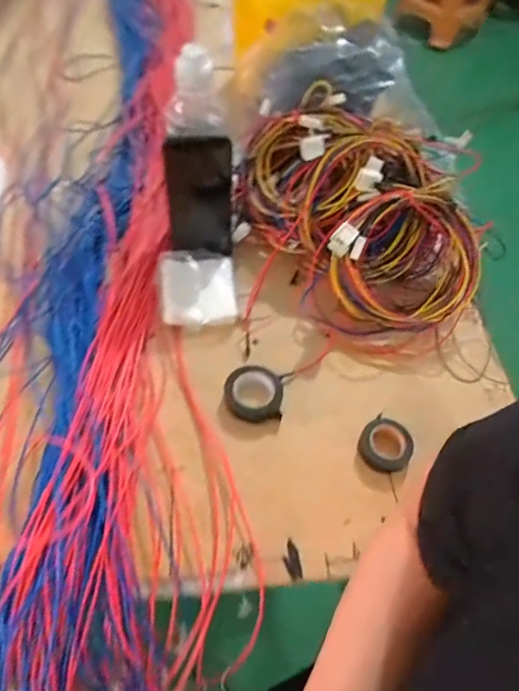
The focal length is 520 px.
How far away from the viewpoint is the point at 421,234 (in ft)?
2.024

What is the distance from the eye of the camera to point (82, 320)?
57.7cm

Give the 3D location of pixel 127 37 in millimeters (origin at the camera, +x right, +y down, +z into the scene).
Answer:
(-232, -543, 916)

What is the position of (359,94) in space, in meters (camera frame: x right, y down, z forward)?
(0.131, -0.328, 0.678)

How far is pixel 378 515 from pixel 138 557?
0.745 ft

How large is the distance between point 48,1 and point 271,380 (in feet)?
2.984

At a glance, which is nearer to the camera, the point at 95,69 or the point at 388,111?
the point at 388,111

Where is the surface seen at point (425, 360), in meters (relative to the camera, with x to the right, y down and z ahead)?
(0.192, 0.017, 0.601)

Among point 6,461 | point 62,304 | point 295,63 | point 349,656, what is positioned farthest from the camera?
point 295,63

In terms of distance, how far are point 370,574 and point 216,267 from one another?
14.81 inches

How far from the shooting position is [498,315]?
0.792m

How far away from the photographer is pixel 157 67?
1038mm

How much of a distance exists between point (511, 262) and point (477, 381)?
0.244 metres

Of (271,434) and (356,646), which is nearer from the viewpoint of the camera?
(356,646)

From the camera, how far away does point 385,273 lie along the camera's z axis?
2.050ft

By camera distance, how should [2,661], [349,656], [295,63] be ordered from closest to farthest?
[349,656] < [2,661] < [295,63]

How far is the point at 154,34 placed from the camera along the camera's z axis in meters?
0.983

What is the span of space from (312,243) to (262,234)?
2.77 inches

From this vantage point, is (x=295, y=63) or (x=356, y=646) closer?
(x=356, y=646)

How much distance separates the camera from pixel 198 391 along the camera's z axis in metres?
0.561

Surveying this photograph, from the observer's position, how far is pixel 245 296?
2.090 ft

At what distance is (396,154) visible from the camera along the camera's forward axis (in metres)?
0.624

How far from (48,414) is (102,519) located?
0.126 metres
